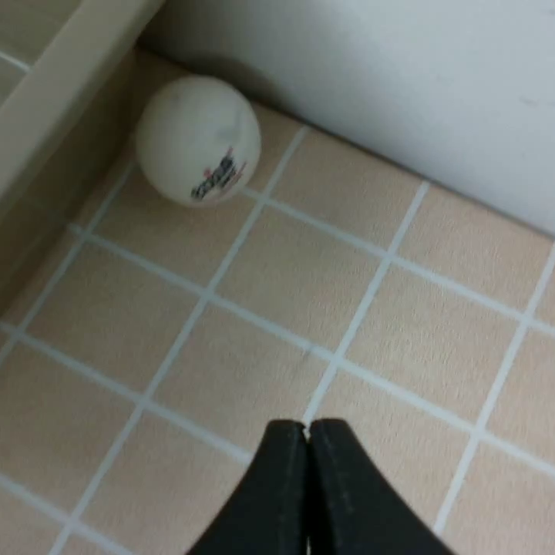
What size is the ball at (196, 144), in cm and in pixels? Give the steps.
True span ~ 4.0 cm
Opposite edges: (169, 199), (227, 84)
Span in pixels = sqrt((227 - 169)**2 + (199 - 84)**2) = 129 px
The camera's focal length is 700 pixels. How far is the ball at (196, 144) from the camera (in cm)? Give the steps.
Depth = focal length * true span / span in pixels = 700 * 4.0 / 129 = 21.7 cm
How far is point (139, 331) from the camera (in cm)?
22.0
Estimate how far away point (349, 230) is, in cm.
23.0
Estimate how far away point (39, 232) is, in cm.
20.7
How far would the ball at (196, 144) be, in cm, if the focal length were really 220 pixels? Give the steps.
Depth = focal length * true span / span in pixels = 220 * 4.0 / 129 = 6.8 cm
